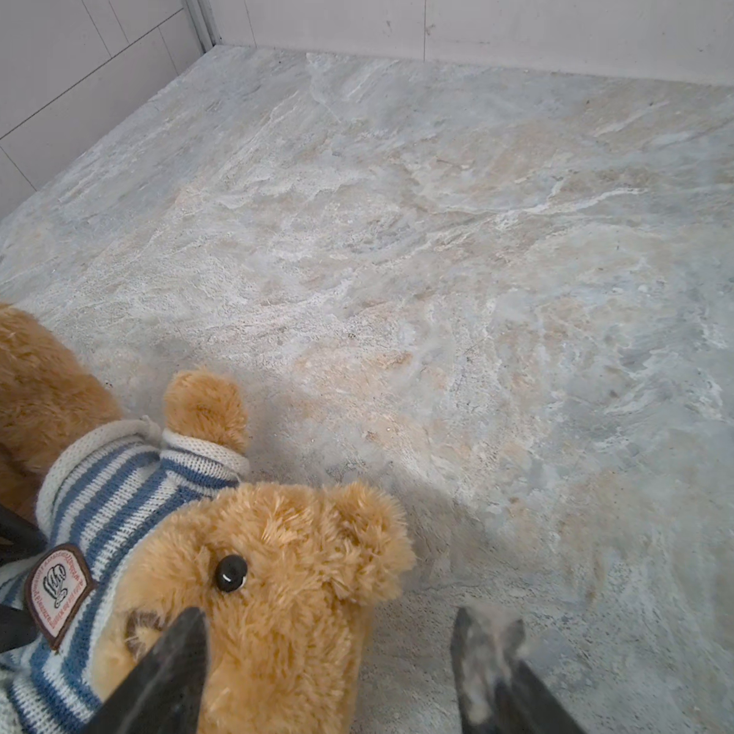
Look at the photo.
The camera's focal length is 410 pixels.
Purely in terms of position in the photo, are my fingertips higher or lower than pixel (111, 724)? Higher
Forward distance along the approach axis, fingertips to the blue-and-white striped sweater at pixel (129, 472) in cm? Approximately 10.6cm
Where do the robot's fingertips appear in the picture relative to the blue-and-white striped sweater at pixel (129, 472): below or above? Below
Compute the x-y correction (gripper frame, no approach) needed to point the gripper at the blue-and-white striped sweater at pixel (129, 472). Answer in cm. Left 9.3cm and down 3.7cm
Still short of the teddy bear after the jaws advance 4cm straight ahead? Yes
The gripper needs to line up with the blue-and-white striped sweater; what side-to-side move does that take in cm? Left 9.3cm
